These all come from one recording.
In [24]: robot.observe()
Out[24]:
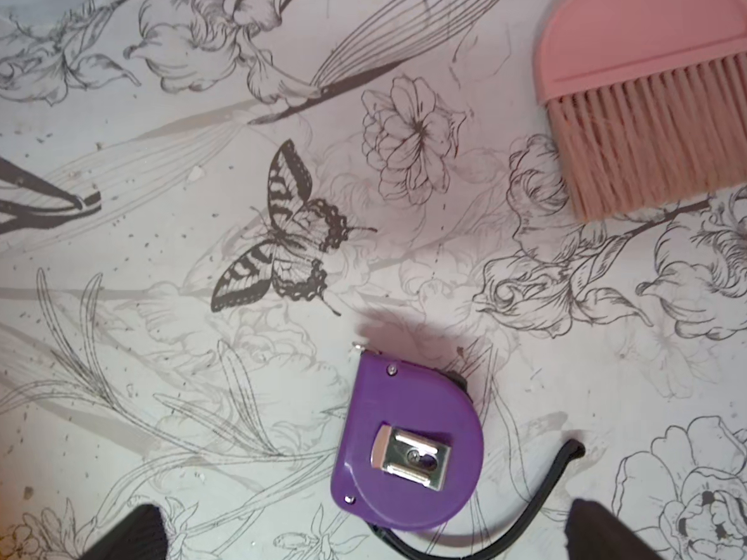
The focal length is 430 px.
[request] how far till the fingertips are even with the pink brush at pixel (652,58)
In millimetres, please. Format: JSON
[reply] {"result_mm": 187}
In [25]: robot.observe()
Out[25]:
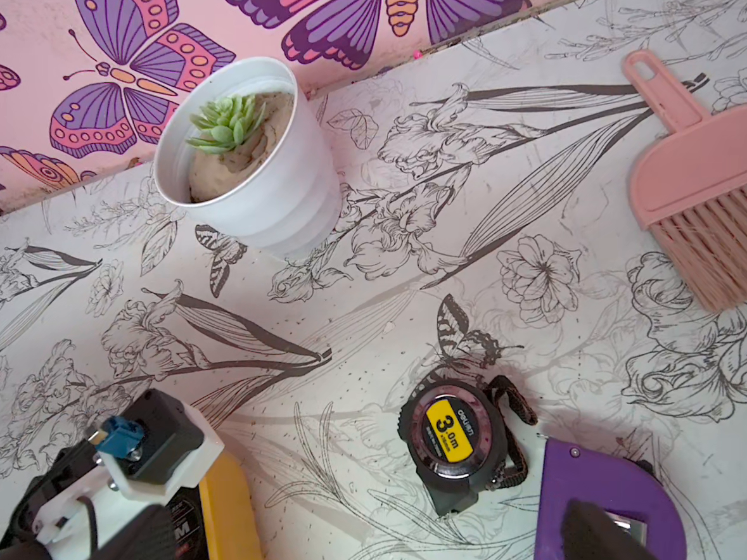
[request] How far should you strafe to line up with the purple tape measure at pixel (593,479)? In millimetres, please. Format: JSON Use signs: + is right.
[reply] {"right_mm": 116}
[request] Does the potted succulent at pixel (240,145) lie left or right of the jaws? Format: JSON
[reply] {"result": "left"}
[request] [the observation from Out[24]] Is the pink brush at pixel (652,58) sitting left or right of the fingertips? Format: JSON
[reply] {"result": "right"}
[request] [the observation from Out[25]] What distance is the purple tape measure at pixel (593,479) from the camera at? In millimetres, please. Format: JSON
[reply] {"result_mm": 221}
